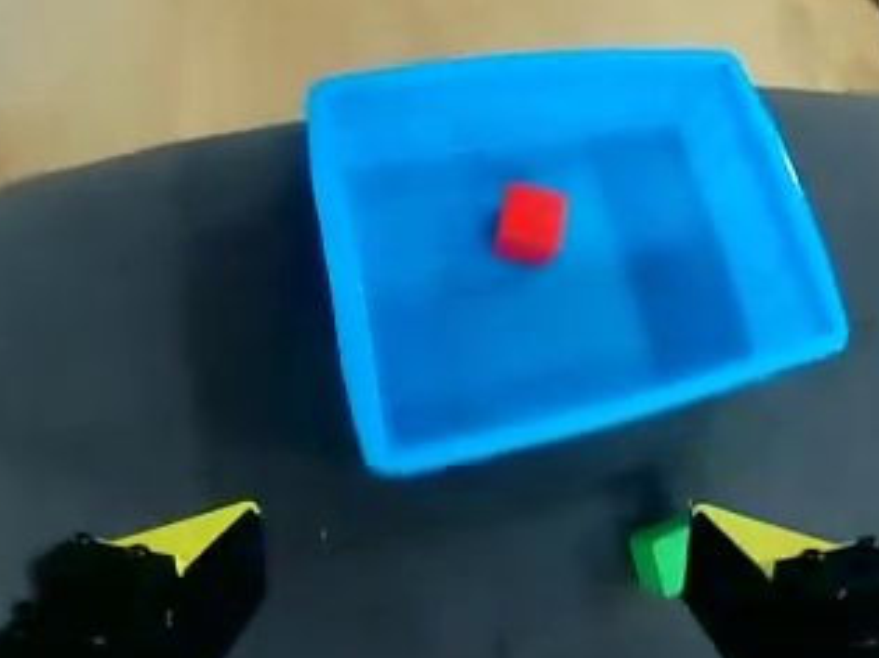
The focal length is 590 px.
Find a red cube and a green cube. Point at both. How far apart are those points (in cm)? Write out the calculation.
Red cube: at (531, 230), depth ≈ 27.2 cm
Green cube: at (659, 545), depth ≈ 24.4 cm
Gap across the image ≈ 15.7 cm
Depth gap = 27.2 - 24.4 = 2.8 cm
Total distance = sqrt(gap across the image^2 + depth gap^2) = sqrt(15.7^2 + 2.8^2) = 15.9 cm
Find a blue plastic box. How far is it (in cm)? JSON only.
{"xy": [690, 288], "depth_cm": 30.9}
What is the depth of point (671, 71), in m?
0.273
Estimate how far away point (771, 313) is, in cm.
28.7
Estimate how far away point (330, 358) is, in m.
0.278
